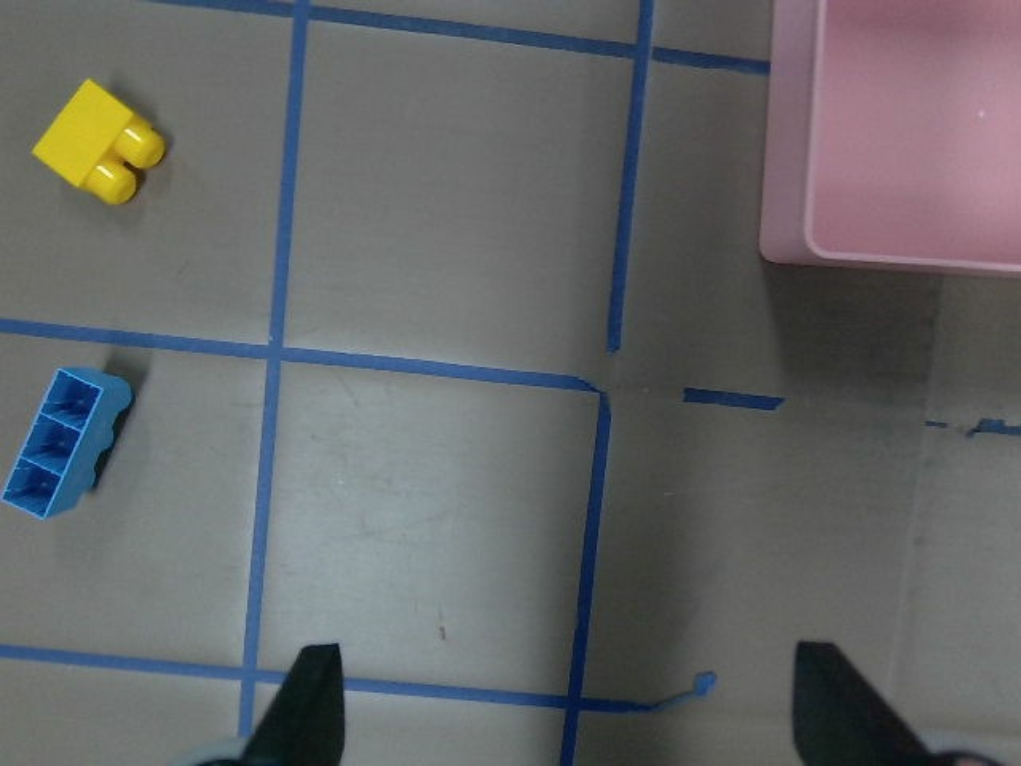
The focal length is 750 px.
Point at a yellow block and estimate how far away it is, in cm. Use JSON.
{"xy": [98, 134], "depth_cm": 49.1}
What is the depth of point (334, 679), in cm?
13.1
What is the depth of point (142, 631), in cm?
54.7
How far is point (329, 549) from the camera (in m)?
0.55
